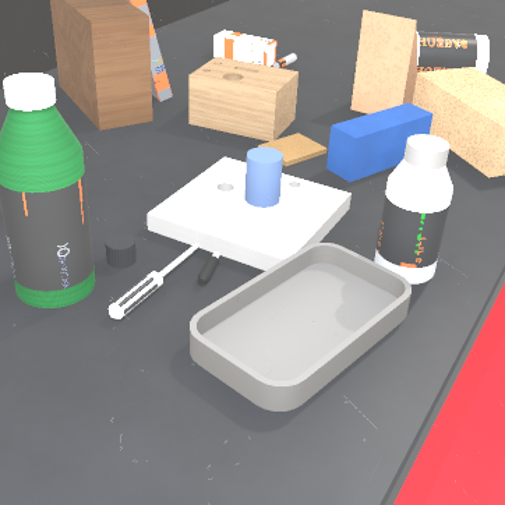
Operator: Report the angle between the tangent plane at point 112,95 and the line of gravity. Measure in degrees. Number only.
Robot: 0
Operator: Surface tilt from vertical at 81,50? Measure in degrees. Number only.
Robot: 0
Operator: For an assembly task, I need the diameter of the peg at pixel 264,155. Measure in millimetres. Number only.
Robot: 30
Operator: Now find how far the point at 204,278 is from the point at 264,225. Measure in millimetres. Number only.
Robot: 78
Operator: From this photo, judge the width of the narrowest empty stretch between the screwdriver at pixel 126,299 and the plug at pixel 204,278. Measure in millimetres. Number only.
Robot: 13
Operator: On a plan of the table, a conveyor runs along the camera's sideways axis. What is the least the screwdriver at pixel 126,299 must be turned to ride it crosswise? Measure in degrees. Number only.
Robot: 29
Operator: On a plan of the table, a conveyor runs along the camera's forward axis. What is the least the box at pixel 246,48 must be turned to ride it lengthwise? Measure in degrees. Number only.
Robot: 65
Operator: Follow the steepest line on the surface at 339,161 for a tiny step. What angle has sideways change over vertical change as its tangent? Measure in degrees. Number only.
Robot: 0
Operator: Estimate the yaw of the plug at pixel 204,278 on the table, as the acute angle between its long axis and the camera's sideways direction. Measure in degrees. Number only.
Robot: 76
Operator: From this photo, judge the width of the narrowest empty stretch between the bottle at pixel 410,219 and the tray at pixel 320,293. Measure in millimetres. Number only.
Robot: 16
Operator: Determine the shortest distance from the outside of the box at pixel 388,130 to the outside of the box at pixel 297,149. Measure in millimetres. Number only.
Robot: 25
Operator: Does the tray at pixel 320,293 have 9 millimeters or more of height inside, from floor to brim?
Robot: Yes
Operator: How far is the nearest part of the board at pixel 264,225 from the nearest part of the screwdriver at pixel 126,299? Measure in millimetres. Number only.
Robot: 5
